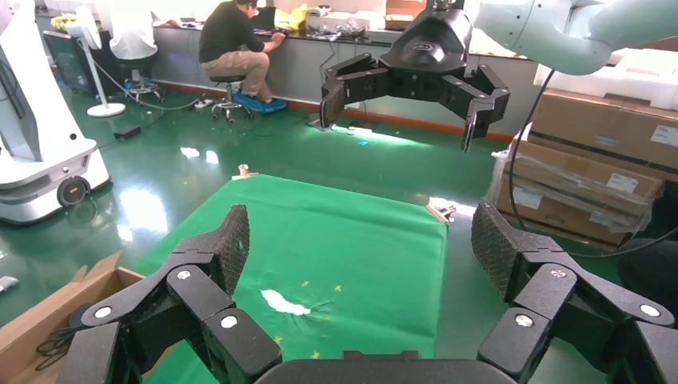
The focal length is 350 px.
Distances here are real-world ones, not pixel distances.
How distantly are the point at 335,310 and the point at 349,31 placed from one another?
3.361 meters

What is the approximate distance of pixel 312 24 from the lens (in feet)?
11.796

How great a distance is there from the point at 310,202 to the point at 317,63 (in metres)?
3.055

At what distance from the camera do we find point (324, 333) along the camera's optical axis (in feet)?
2.050

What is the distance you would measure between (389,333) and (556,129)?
6.198 ft

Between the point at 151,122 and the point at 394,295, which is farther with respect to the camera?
the point at 151,122

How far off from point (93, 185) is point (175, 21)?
2.288 meters

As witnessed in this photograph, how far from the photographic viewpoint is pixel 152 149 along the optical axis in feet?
9.789

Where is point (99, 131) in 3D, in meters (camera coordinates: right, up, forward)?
(-2.250, 0.606, 3.228)

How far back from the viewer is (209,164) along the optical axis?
9.310 feet

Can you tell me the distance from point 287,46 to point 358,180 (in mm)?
1852

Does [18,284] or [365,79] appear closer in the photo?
[365,79]

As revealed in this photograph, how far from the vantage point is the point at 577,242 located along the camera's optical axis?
2.172 m

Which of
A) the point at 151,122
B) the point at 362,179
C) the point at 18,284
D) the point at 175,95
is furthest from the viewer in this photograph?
the point at 175,95

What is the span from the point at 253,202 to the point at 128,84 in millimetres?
3912

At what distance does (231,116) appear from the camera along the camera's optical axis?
12.201 ft

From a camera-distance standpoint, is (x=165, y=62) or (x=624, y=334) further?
(x=165, y=62)

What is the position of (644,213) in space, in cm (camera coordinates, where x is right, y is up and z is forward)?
(163.4, -9.1, 185.1)

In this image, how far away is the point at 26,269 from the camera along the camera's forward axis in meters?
1.771

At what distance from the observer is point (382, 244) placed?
33.05 inches

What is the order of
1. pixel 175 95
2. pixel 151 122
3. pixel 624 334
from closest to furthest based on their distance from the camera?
1. pixel 624 334
2. pixel 151 122
3. pixel 175 95

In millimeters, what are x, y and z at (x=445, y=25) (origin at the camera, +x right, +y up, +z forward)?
(110, 178, 360)

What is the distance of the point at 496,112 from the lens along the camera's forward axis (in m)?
0.288
